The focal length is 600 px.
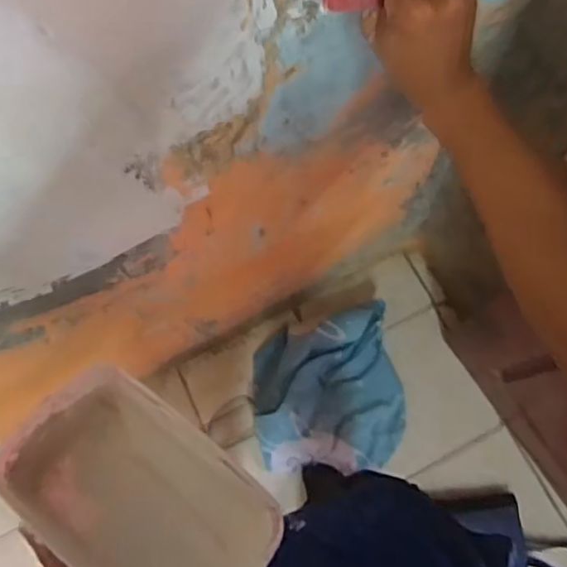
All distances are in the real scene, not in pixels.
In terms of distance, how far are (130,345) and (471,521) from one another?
79.4 centimetres

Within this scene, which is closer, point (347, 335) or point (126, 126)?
point (126, 126)

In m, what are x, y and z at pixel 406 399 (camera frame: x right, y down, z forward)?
(0.280, 0.258, 1.415)

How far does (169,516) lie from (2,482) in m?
0.126

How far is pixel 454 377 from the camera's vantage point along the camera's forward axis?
1416 millimetres

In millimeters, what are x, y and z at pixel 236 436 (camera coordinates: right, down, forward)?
(-107, 341, 1422)

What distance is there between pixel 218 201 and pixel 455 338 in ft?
3.032

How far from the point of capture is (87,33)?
0.352 m

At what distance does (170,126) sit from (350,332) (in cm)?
92.4

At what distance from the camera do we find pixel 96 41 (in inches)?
14.21

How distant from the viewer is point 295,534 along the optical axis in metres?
0.575

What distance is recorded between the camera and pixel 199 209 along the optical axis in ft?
2.311

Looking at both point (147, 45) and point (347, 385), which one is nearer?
point (147, 45)

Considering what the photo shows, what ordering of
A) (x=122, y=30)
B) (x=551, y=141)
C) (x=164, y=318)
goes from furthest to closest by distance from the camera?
(x=164, y=318) > (x=551, y=141) > (x=122, y=30)

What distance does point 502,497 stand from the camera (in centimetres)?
134.4

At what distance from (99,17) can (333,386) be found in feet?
3.672

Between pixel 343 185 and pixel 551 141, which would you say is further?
pixel 343 185

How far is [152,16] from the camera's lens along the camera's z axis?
363 mm

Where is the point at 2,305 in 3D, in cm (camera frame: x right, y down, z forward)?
(-31.5, 2.2, 68.6)

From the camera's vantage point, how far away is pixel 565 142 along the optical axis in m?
0.734

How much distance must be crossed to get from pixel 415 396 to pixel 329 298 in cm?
30.3

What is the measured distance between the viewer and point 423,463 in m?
1.371

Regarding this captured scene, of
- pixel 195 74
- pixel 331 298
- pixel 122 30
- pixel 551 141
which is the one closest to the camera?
pixel 122 30
